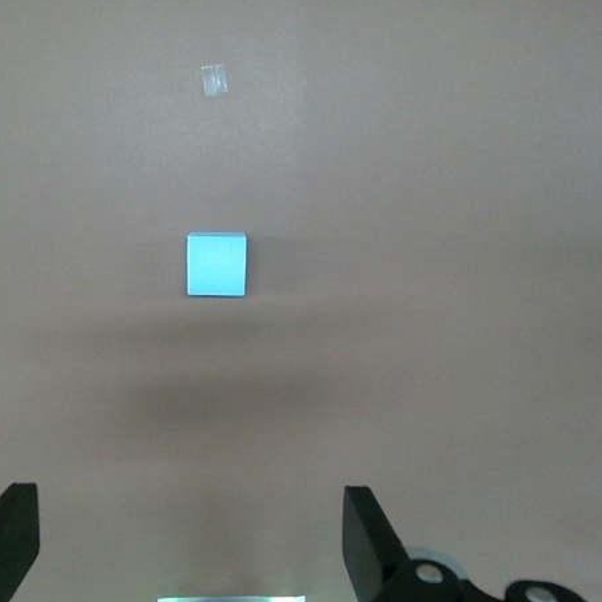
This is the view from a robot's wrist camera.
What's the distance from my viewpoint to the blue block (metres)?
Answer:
The photo places the blue block at a depth of 0.530m.
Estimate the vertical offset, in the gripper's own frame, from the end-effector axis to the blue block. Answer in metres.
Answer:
From the hand camera's perspective, the blue block is offset from the gripper centerline by 0.076m up.
